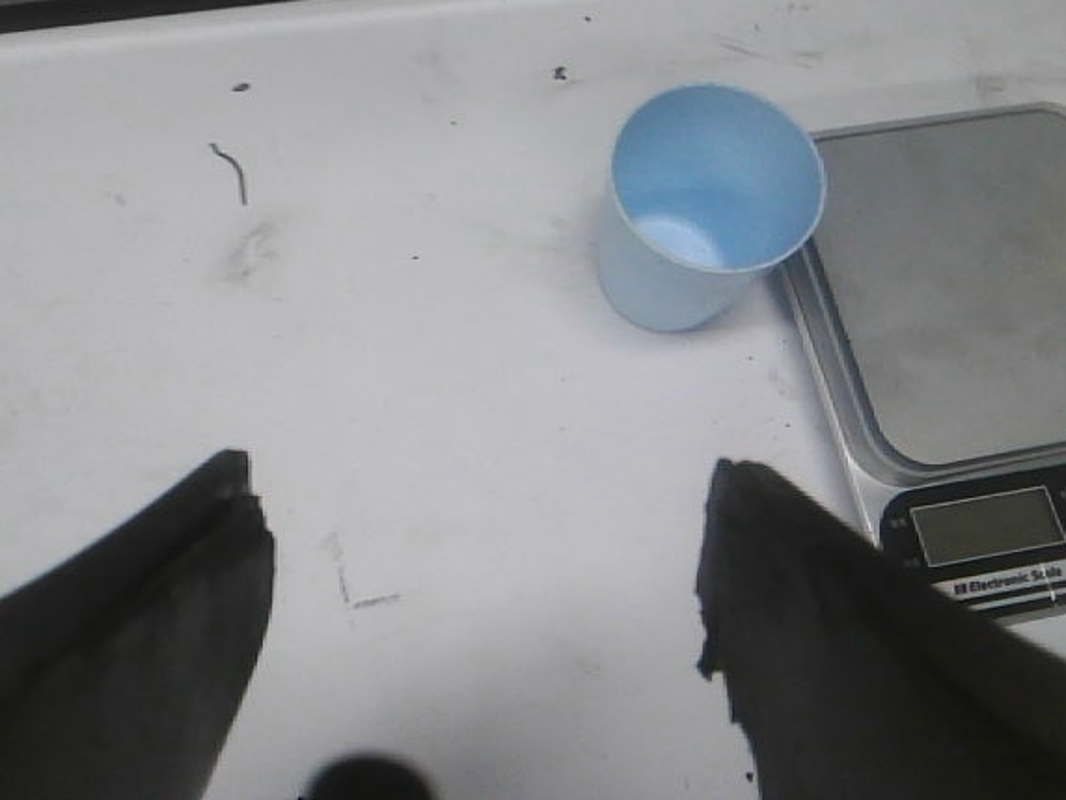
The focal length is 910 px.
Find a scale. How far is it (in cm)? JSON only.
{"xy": [940, 282], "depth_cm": 35.5}
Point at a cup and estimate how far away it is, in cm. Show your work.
Pixel: (716, 193)
Endpoints: (599, 277), (791, 117)
Span in pixels = √((791 - 599)² + (277 - 117)²) = 250 px
Real span ≈ 9.4 cm
Distance from the camera = focal length · real span / span in pixels = 910 · 9.4 / 250 = 34.2 cm
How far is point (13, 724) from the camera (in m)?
0.065
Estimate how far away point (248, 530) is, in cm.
10.4
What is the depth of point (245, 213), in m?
0.391
